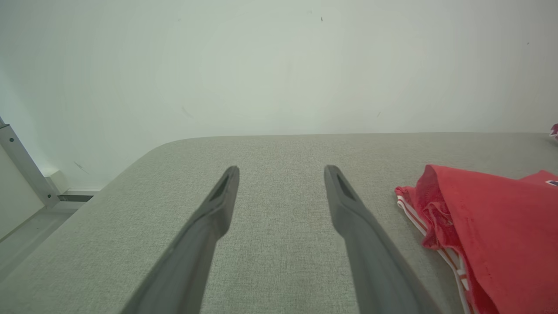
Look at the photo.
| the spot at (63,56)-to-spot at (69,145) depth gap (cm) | 13.6 |
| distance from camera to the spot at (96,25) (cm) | 55.6 |
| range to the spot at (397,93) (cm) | 61.7 |
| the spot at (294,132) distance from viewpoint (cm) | 68.8 |
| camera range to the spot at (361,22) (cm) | 53.4 |
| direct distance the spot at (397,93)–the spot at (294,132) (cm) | 32.6 |
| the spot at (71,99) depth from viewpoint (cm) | 65.3 |
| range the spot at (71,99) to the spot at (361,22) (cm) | 90.8 |
